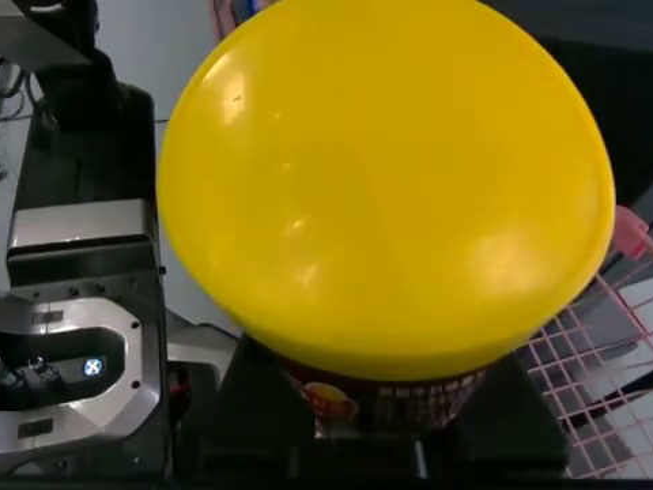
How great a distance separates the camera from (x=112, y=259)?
460 millimetres

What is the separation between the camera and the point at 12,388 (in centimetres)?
37.6

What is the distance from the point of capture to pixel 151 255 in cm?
47.1

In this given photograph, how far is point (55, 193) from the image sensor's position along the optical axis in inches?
19.03

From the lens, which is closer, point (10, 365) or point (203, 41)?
point (10, 365)

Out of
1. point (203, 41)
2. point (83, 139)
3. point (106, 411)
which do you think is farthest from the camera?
point (203, 41)

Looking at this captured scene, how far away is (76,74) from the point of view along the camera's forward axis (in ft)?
1.572

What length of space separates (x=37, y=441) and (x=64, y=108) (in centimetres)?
35.8

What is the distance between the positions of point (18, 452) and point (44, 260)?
0.185 m

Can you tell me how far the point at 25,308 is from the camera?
40.4 centimetres

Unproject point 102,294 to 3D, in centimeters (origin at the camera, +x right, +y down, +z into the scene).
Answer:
(-22.4, 5.0, 44.3)

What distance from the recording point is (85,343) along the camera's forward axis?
0.415 m

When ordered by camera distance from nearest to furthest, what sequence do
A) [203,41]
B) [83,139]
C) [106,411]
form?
1. [106,411]
2. [83,139]
3. [203,41]

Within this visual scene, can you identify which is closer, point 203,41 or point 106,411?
point 106,411

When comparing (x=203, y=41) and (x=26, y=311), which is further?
(x=203, y=41)

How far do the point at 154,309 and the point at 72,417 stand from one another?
117mm

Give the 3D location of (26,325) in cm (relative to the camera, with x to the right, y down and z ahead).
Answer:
(-26.8, 7.2, 39.3)

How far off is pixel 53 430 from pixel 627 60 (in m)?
0.509

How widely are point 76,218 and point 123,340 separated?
150mm

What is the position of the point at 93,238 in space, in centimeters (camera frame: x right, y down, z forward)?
(-24.0, -0.6, 45.5)

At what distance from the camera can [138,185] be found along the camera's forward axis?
0.505 m

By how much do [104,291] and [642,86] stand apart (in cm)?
49.3

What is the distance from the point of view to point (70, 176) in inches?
19.67
